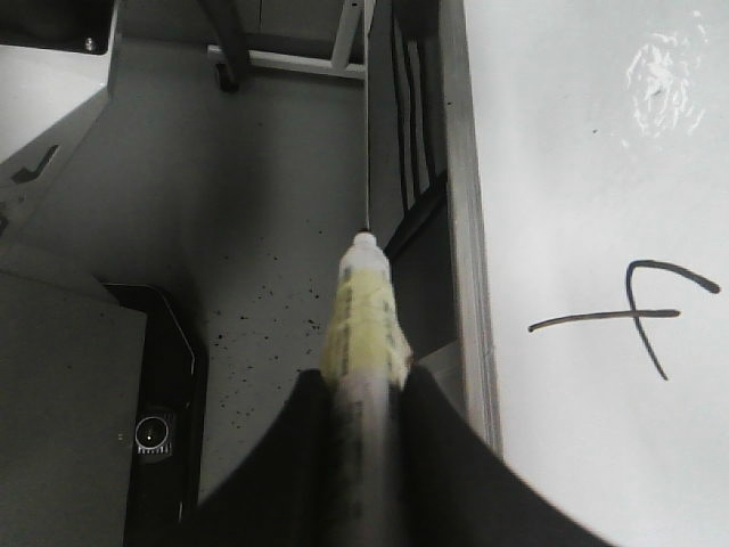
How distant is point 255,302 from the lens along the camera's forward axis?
1.14 metres

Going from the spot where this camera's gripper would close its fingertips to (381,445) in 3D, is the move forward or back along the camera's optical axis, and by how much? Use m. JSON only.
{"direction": "back", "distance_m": 0.026}

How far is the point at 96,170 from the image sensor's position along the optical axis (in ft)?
3.84

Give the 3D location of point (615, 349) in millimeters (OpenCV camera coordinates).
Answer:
(119, 42, 270)

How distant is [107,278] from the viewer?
1098 millimetres

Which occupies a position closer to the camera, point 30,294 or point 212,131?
point 30,294

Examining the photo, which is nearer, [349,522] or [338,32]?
[349,522]

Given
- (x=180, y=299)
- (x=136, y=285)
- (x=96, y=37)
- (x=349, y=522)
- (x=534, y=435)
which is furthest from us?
(x=180, y=299)

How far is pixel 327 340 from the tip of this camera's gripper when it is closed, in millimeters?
20

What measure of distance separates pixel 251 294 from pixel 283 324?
90mm

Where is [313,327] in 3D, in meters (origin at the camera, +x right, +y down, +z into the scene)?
(-0.113, 0.135, 1.142)

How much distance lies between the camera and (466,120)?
0.36m

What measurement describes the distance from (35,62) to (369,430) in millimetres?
462

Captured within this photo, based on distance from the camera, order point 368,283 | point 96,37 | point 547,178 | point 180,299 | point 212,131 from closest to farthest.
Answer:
1. point 368,283
2. point 547,178
3. point 96,37
4. point 180,299
5. point 212,131

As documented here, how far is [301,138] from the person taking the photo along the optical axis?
1.28 m

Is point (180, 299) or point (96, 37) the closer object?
point (96, 37)

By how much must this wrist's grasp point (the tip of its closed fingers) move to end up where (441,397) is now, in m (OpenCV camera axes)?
(0.012, -0.008, -0.017)

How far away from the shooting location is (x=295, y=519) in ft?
0.21

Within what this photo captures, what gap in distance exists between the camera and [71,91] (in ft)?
1.42

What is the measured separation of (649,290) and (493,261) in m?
0.08

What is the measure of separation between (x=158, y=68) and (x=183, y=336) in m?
0.67

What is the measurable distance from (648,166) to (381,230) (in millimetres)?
421

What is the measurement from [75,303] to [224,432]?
1.520 feet

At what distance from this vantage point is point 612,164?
29.3cm

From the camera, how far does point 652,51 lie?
0.29m

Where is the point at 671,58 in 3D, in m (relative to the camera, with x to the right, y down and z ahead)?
(0.154, -0.104, 0.287)

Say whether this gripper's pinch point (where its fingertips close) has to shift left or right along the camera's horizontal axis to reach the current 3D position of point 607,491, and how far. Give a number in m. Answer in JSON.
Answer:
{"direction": "right", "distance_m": 0.108}
